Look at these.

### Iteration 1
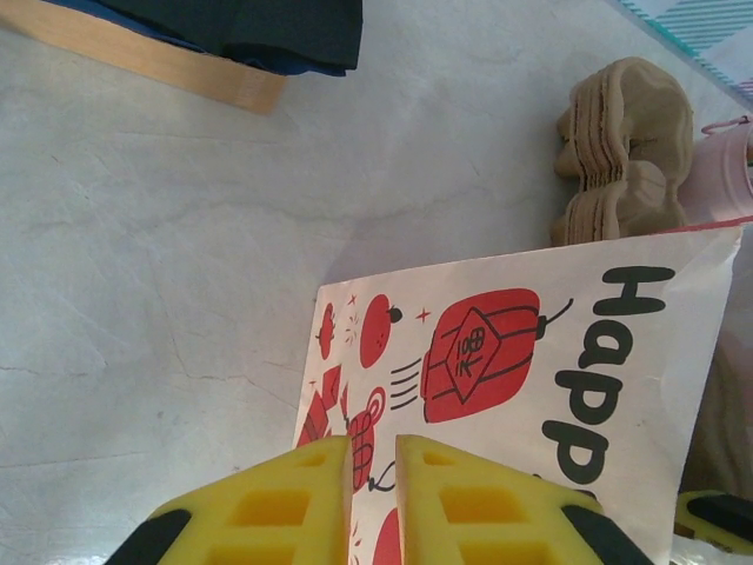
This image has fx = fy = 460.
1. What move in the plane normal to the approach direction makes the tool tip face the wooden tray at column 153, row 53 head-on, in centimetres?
12.6 centimeters left and 7.6 centimeters up
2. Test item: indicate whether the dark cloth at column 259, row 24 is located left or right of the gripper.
Left

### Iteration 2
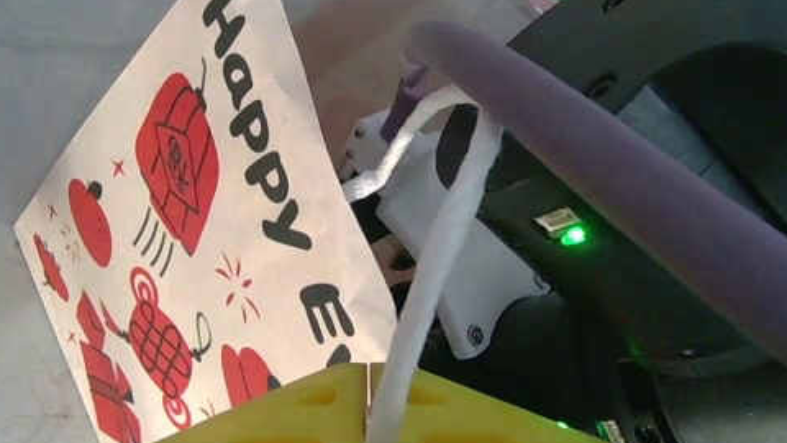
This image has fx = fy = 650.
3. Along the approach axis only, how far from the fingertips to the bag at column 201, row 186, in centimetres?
10.2 centimeters

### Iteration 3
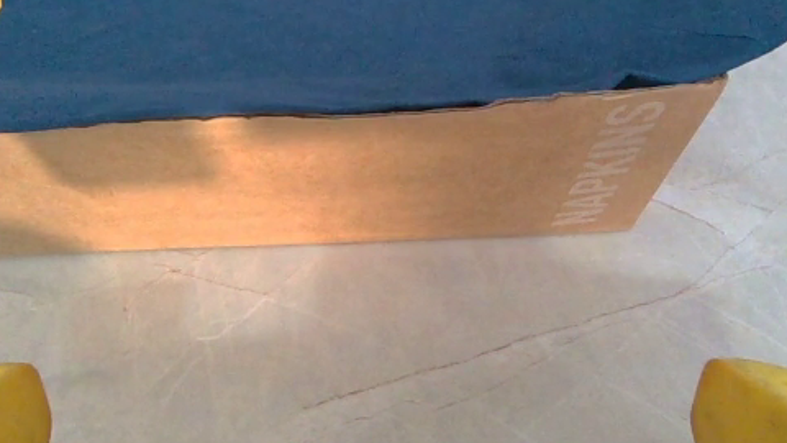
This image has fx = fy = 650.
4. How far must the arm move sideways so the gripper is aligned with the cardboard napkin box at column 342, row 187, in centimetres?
0.5 centimeters left
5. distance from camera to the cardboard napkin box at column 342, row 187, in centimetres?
14.2 centimeters
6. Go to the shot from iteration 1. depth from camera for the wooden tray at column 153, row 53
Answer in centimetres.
26.7 centimeters
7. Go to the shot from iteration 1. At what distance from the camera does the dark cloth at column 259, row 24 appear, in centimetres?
26.9 centimeters
